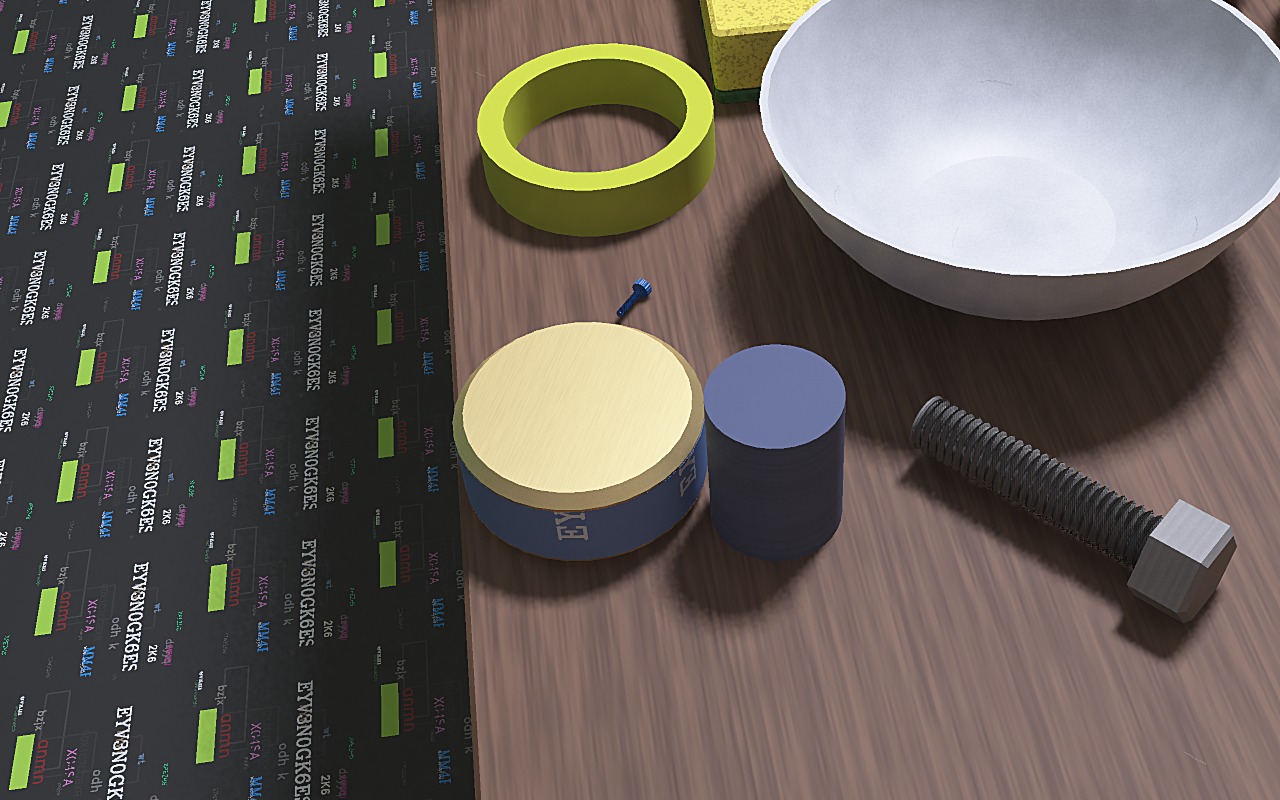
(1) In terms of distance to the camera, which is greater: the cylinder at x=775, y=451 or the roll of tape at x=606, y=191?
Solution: the roll of tape
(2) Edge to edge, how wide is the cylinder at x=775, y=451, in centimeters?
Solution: 4.3 centimeters
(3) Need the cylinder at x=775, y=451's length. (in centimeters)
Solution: 7.1 centimeters
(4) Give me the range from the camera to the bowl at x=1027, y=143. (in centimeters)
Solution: 66.0 centimeters
